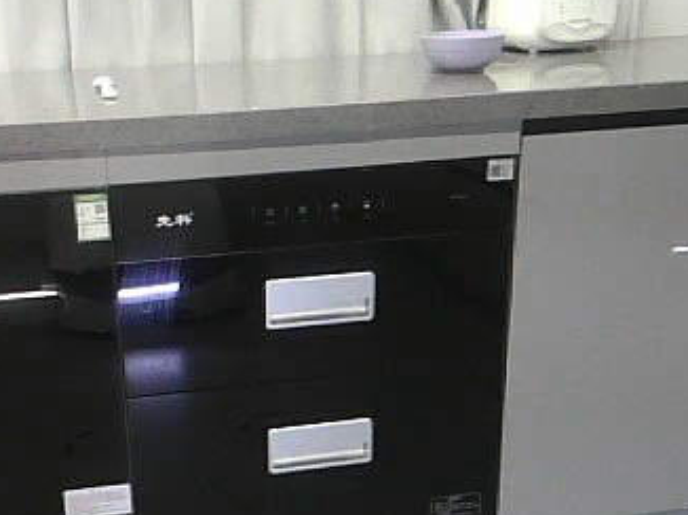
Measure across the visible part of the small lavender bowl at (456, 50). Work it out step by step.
Physical span ≈ 11.6 cm
Edge pixels: (425, 50), (501, 50)
Span in pixels = 501 - 425 = 76 px
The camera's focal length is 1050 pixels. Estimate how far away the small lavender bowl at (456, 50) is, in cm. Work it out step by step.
Depth = focal length × physical span / span in pixels = 1050 × 11.6 / 76 = 160.3 cm
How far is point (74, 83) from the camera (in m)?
1.745
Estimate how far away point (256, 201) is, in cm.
145.9
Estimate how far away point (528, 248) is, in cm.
156.2
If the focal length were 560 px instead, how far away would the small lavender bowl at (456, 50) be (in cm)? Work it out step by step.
Depth = focal length × physical span / span in pixels = 560 × 11.6 / 76 = 85.5 cm
